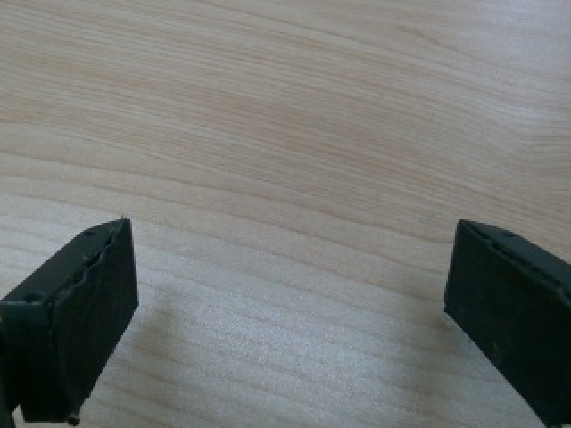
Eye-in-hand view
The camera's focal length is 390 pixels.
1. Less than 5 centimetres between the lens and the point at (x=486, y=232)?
No
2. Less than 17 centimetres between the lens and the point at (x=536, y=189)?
Yes
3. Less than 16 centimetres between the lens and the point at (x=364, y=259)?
Yes
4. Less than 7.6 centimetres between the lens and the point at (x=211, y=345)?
No
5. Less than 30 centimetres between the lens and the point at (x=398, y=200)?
Yes
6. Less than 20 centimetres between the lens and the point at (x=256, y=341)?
Yes
